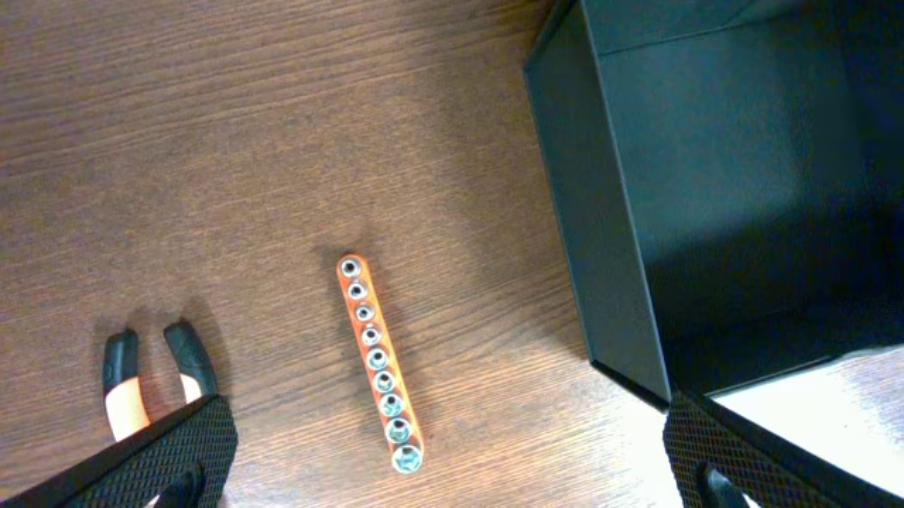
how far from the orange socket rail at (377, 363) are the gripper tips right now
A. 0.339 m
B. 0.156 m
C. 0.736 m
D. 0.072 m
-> B
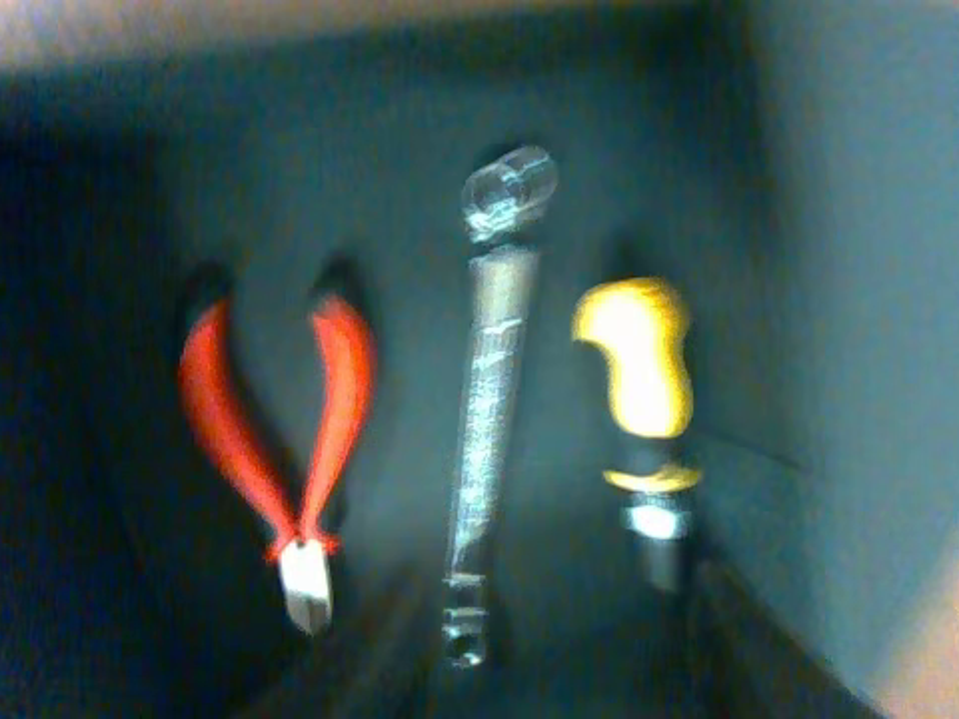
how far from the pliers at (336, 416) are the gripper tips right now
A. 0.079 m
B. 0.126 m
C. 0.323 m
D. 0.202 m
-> B
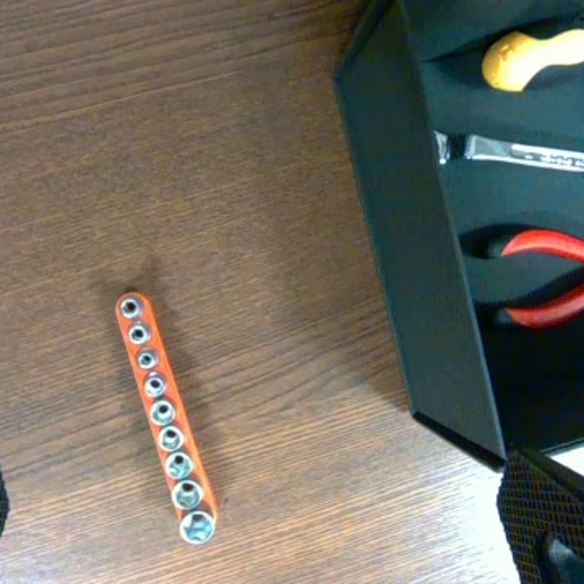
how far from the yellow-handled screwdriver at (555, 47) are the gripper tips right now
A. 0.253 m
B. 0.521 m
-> A
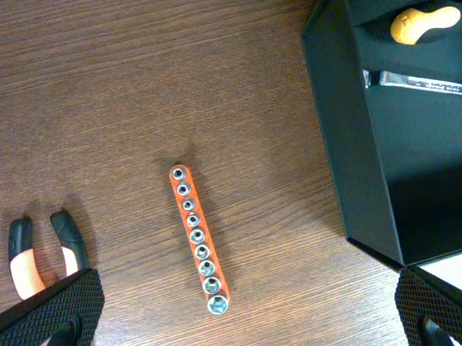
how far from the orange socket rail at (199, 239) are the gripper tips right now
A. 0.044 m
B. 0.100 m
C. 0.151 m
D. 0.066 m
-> C
